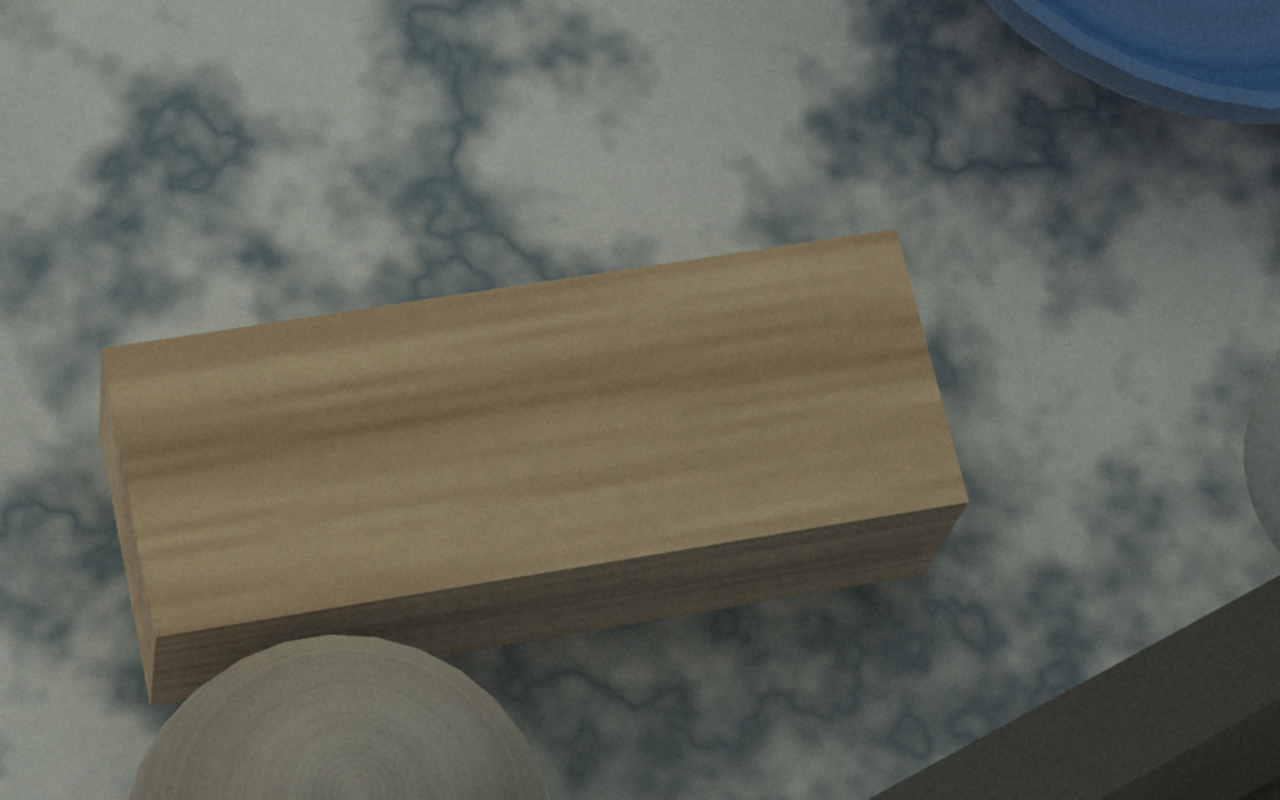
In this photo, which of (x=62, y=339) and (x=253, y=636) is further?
(x=62, y=339)

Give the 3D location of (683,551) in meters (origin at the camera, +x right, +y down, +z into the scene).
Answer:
(0.007, 0.024, 0.629)

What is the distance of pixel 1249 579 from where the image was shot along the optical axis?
0.678 meters

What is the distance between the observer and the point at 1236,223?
0.704m

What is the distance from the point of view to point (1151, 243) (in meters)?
0.700

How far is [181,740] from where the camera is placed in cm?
58.7

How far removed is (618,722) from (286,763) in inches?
3.60

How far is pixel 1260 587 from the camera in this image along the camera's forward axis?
0.436 metres

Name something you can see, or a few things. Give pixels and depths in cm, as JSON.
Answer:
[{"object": "block", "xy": [529, 458], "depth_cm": 63.0}]

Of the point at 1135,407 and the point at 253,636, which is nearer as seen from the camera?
the point at 253,636

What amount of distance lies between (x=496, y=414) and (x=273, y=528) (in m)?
0.041

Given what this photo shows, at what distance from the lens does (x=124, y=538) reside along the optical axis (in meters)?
0.641

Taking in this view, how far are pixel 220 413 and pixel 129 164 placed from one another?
0.071 meters

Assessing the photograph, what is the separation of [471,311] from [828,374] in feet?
0.194

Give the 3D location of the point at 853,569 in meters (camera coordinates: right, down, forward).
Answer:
(0.036, 0.028, 0.658)

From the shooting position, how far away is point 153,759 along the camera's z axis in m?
0.592

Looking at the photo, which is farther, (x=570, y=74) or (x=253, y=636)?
(x=570, y=74)

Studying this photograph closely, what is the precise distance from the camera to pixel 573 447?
632 mm
